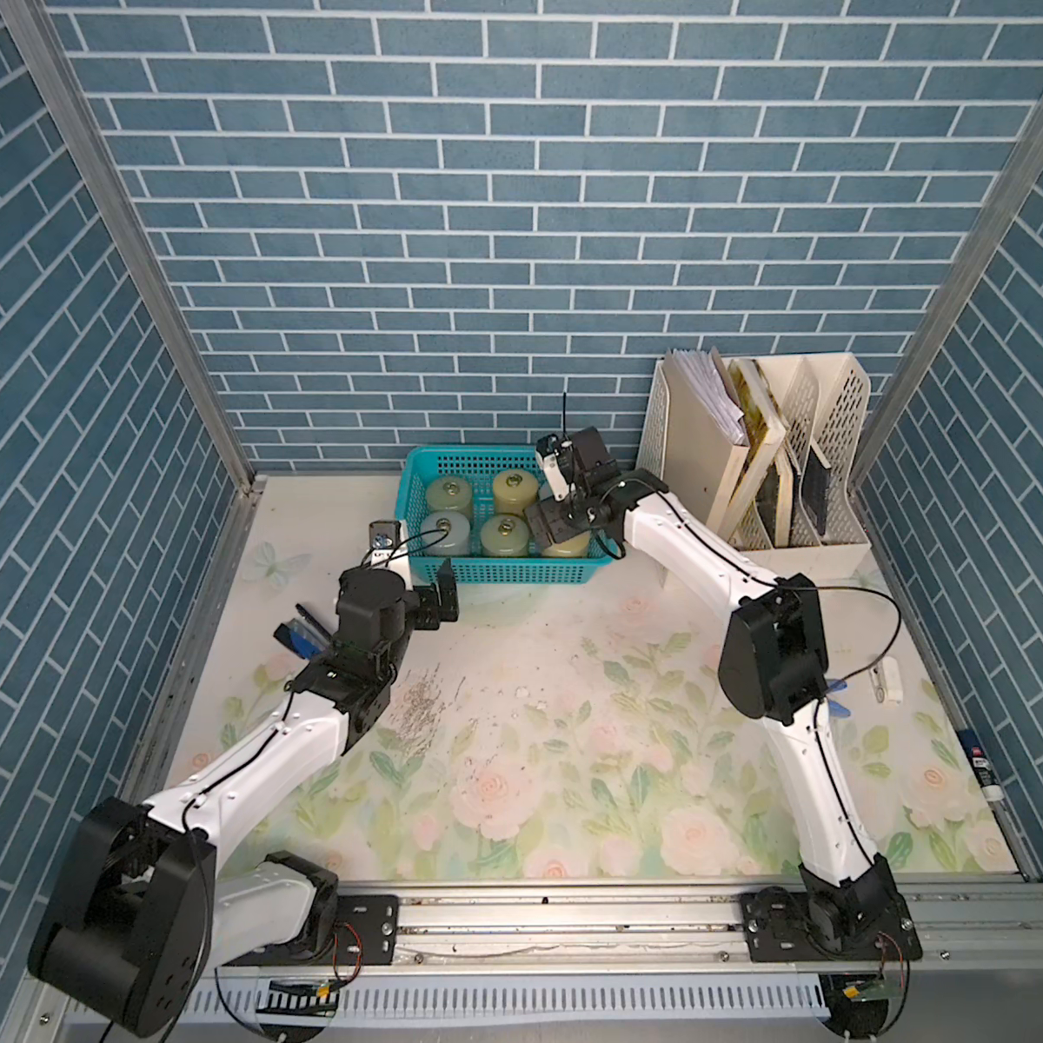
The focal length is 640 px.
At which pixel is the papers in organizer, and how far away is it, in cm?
(703, 373), 96.3 cm
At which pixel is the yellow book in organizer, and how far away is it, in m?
(756, 429), 0.944 m
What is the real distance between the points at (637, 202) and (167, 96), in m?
0.605
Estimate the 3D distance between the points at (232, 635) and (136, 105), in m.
0.726
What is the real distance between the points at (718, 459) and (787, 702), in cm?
36.5
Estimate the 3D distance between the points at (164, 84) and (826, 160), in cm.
83.8
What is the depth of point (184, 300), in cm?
99.1
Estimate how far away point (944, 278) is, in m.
0.967
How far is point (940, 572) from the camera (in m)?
1.028
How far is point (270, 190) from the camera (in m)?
0.867
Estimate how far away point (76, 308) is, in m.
0.806
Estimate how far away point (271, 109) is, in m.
0.795
